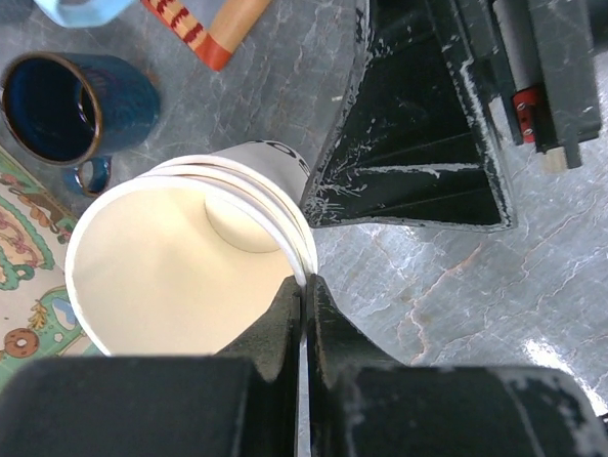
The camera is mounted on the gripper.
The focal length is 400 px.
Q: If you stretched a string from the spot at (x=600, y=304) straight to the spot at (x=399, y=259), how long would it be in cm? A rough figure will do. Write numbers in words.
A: fifteen centimetres
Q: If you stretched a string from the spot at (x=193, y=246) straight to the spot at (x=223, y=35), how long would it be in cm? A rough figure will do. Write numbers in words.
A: fifteen centimetres
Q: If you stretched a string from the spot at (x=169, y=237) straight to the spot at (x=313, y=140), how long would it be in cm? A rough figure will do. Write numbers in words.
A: fourteen centimetres
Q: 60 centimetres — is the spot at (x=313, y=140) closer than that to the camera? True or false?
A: true
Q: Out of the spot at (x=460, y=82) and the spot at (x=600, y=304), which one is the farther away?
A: the spot at (x=600, y=304)
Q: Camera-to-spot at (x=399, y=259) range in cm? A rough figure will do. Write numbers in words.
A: thirty-one centimetres
